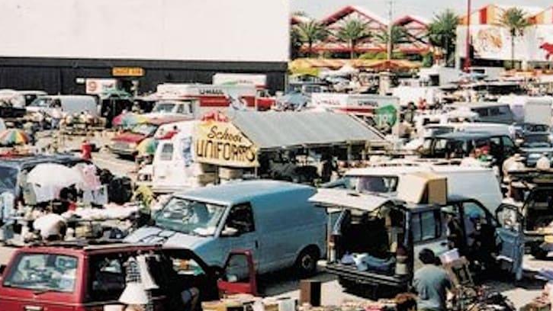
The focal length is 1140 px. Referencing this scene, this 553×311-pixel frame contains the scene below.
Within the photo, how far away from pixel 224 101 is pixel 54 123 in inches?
351

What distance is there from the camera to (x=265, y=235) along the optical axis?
62.2 feet

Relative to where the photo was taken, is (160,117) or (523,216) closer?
(523,216)

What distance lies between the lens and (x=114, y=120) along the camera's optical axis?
5284cm

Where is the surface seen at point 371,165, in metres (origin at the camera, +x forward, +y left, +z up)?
(30.28, -2.54, -0.27)

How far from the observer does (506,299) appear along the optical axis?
16.5 meters

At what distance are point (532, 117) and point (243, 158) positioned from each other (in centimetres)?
2877

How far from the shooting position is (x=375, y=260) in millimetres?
18106

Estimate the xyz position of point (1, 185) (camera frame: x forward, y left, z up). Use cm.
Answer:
(2533, 604, -66)

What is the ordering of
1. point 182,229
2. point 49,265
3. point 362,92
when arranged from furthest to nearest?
point 362,92, point 182,229, point 49,265

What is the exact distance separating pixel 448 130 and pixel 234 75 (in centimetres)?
3608

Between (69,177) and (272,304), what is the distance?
458 inches

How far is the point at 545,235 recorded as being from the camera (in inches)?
863

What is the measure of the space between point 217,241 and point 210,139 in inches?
378

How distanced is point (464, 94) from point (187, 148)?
3962 centimetres

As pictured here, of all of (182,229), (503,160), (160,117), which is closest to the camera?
(182,229)

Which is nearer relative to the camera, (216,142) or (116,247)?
(116,247)

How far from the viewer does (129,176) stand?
3519 cm

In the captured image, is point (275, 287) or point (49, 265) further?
point (275, 287)

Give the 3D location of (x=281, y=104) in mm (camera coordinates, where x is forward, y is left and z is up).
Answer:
(52216, -212, 2324)

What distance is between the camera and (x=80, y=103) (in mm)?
55368

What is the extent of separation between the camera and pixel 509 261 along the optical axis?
20.0m

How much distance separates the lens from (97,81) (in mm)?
66541
